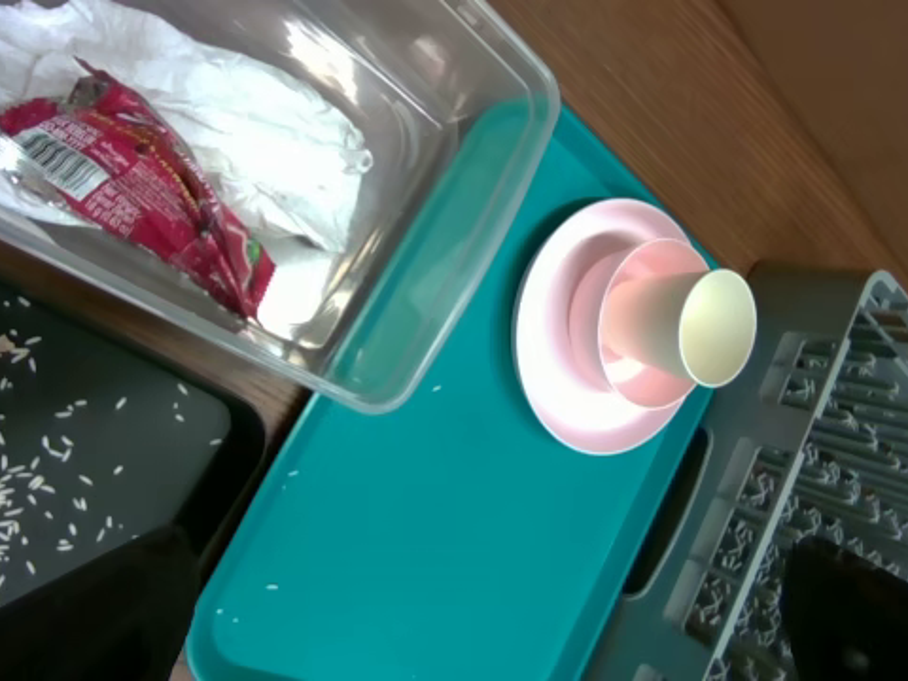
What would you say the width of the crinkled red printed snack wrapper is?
approx. 51 mm
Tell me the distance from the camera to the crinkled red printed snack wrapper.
approx. 241 mm
